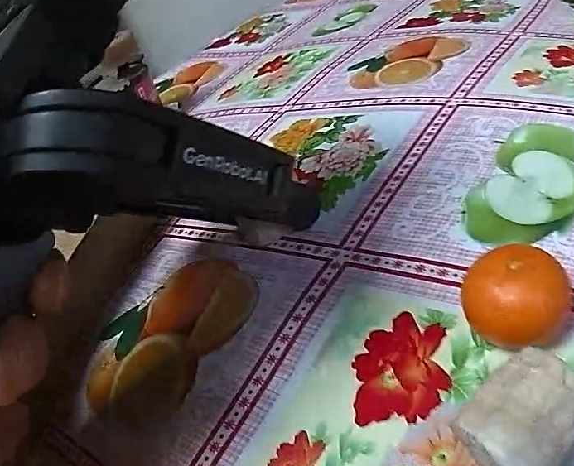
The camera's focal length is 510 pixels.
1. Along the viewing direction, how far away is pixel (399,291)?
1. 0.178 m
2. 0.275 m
1.
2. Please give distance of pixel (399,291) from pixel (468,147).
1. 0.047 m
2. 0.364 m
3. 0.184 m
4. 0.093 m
4.
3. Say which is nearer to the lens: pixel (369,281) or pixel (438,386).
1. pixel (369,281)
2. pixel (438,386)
2.
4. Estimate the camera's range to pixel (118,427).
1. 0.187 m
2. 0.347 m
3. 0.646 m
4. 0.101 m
1.
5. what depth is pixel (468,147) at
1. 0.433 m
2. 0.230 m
2.
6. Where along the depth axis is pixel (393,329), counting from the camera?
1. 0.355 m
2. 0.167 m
2.
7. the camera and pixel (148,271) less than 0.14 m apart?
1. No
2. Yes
1.
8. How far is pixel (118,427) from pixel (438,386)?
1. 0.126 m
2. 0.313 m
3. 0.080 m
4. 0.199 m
1.
